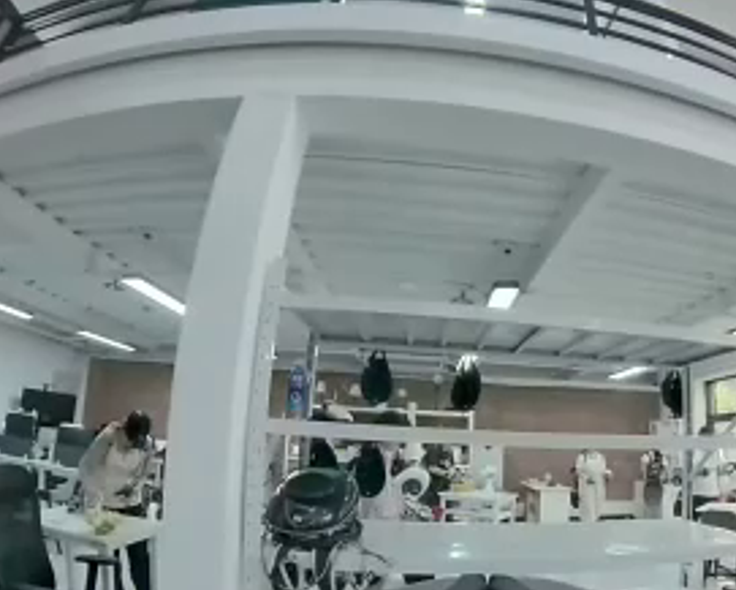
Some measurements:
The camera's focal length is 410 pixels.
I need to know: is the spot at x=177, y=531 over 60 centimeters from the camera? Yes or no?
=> yes
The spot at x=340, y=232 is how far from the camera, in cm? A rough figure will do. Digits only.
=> 316
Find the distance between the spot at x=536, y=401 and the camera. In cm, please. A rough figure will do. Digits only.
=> 551
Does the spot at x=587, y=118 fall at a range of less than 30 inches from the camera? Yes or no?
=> no
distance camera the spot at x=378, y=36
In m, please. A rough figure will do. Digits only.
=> 1.63
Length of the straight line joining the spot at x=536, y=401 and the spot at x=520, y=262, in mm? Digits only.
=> 3190
